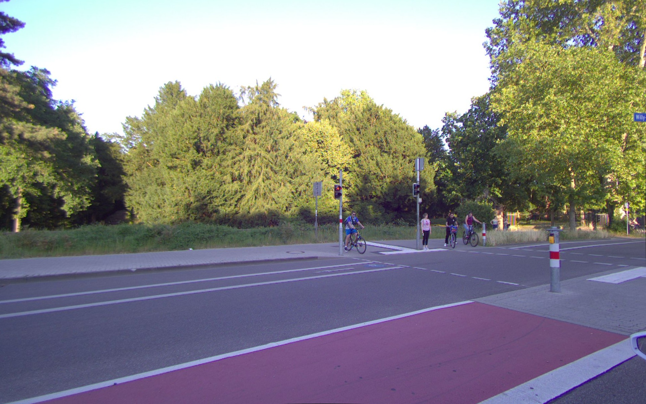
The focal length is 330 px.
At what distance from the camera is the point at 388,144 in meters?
39.3

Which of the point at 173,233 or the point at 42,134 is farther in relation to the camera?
the point at 42,134

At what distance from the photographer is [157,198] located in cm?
3290

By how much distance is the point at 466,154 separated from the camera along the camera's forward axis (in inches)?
1843

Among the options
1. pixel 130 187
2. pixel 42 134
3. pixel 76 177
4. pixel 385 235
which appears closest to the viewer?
pixel 385 235

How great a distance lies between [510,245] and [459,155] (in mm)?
32955

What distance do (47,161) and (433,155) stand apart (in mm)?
53584

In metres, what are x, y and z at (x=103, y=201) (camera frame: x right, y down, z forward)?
(-37.53, -0.42, 55.89)

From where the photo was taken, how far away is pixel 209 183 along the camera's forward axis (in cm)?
3206

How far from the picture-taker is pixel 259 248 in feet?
48.3

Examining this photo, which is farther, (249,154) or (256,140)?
(249,154)

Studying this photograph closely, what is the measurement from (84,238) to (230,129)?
2477 centimetres

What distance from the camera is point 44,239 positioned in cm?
1276

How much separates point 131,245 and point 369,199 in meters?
27.9

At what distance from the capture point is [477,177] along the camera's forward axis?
152ft

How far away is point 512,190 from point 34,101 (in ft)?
203

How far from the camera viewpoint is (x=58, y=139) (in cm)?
3333

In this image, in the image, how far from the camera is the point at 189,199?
3341 centimetres

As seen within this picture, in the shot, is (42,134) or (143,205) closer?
(42,134)

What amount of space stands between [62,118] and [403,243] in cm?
3759

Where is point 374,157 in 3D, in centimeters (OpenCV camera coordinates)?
(605, -555, 4089)

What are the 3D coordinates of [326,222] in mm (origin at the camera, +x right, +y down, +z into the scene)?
(111, 1532, 28871)

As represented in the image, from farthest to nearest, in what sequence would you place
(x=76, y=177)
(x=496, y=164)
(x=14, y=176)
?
(x=496, y=164)
(x=76, y=177)
(x=14, y=176)
